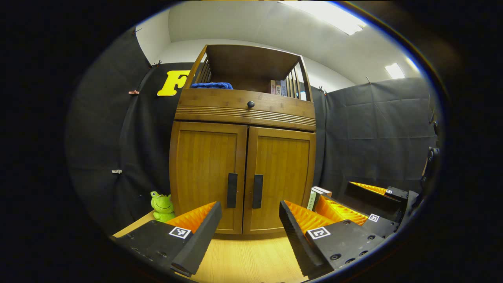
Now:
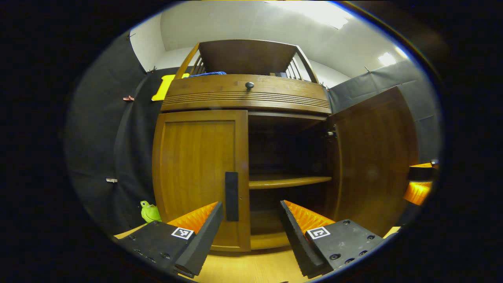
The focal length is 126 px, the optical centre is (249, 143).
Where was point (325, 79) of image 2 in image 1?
[325, 82]
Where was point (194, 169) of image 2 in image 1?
[204, 169]
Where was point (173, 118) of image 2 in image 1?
[187, 126]
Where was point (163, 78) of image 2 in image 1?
[169, 73]
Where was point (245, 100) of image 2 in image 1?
[246, 117]
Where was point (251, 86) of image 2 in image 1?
[252, 105]
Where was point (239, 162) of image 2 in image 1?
[239, 166]
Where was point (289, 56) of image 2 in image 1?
[291, 66]
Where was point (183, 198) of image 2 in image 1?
[194, 189]
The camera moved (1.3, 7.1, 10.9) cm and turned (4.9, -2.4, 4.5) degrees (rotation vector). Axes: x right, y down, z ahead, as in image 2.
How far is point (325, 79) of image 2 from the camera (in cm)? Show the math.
Match in image 1: (325, 82)
Lens distortion: too large to triangulate
Depth by eye ≈ 147.7 cm
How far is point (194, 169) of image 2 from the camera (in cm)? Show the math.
Match in image 1: (204, 169)
Lens distortion: too large to triangulate
Depth by eye ≈ 29.5 cm
